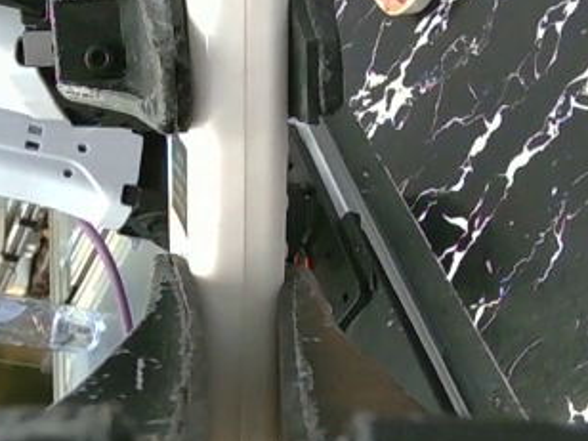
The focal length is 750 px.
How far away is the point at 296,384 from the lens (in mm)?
96

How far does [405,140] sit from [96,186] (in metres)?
0.202

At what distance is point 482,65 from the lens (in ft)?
1.484

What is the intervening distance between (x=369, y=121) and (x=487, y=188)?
0.135m

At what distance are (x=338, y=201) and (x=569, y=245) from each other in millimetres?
204

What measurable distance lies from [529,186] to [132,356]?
0.338 metres

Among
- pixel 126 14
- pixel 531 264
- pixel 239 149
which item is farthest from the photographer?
pixel 531 264

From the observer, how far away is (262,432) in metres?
0.135

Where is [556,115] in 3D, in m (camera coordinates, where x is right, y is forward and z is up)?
(0.137, 0.396, 0.055)

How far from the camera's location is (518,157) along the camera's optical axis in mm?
411

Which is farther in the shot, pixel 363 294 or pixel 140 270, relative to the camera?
pixel 140 270

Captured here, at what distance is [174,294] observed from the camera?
121 millimetres

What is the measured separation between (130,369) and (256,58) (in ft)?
0.176

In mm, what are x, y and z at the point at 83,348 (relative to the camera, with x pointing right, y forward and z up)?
(-254, 896, -153)

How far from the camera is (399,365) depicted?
93 millimetres

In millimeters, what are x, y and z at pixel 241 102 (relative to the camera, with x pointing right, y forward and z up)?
(-9, 120, 19)

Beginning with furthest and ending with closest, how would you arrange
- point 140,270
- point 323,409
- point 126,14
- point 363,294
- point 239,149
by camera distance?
point 140,270 > point 363,294 > point 126,14 > point 239,149 > point 323,409

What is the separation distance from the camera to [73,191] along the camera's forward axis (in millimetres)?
455

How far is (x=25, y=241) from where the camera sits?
139.4 cm

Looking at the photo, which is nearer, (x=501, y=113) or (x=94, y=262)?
(x=501, y=113)

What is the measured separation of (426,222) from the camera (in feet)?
1.518

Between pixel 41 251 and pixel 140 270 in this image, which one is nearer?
pixel 140 270

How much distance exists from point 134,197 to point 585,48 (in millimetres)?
272
